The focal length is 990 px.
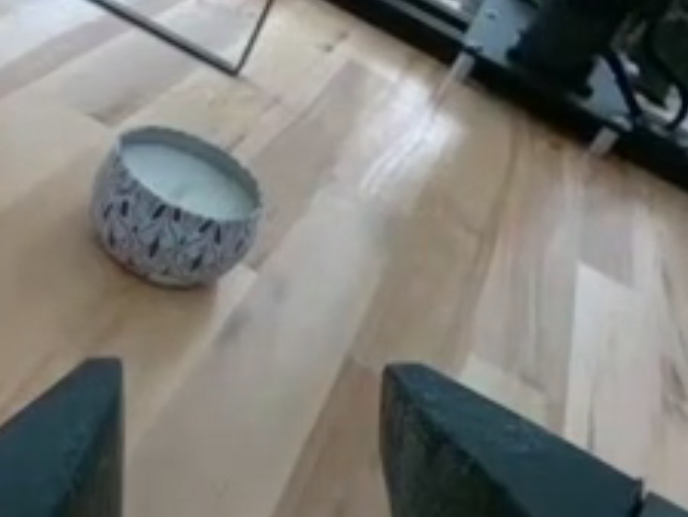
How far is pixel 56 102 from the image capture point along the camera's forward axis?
430mm

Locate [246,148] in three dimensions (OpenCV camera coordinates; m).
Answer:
(-0.049, -0.054, 0.481)

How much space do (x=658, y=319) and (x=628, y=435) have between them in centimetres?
12.6

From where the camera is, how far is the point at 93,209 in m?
0.353

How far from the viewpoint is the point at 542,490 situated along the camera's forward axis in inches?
3.07

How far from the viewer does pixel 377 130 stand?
0.579 m

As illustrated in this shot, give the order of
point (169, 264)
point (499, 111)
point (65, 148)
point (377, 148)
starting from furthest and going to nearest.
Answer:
point (499, 111), point (377, 148), point (65, 148), point (169, 264)

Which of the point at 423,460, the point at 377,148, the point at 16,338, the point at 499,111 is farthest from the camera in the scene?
the point at 499,111

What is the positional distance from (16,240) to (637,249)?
0.390m

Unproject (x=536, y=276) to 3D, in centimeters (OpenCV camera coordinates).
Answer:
(9.3, 0.9, 51.7)

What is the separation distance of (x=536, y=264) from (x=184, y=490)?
0.948 feet

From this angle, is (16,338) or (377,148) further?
(377,148)

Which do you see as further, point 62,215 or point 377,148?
point 377,148

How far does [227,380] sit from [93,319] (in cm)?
5.0

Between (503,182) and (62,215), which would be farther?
(503,182)

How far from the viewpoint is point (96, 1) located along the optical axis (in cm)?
54.2

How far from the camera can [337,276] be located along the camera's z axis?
423mm

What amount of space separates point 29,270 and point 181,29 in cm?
27.7

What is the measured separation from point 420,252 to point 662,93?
0.397 meters

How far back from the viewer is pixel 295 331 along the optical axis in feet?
1.227

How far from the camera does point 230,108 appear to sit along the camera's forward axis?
1.669 feet

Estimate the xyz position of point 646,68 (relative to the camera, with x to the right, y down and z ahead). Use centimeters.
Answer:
(22.2, -14.3, 79.3)

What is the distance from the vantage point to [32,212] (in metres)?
0.355
